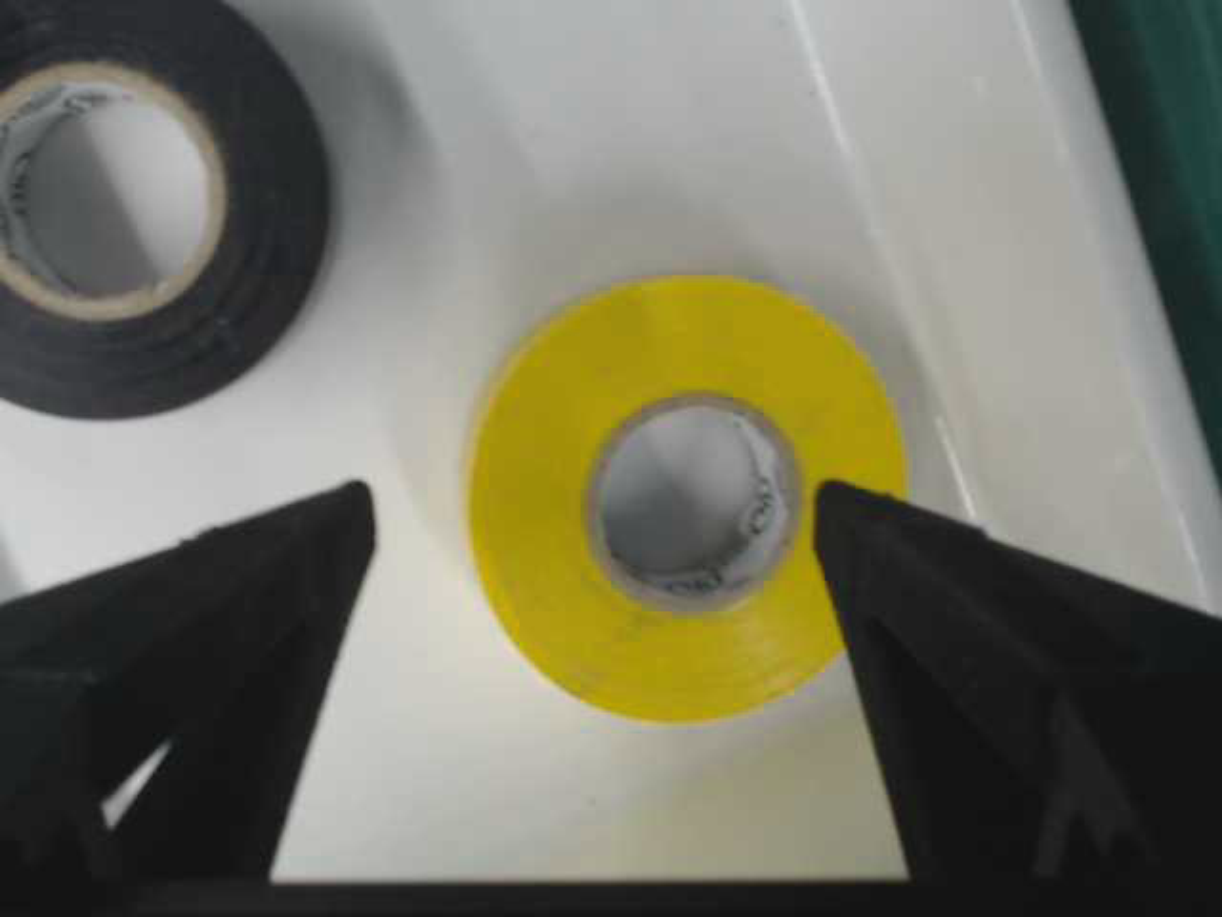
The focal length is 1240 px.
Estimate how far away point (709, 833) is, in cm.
22.9
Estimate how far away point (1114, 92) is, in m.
0.231
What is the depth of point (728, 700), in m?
0.209
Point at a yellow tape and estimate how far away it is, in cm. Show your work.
Pixel: (690, 497)
Edges: (595, 704), (761, 285)
Span in the image = √((761 - 595)² + (704 - 285)²) = 451 px
Real span ≈ 7.4 cm
Depth = focal length × real span / span in the image = 1240 × 7.4 / 451 = 20.3 cm
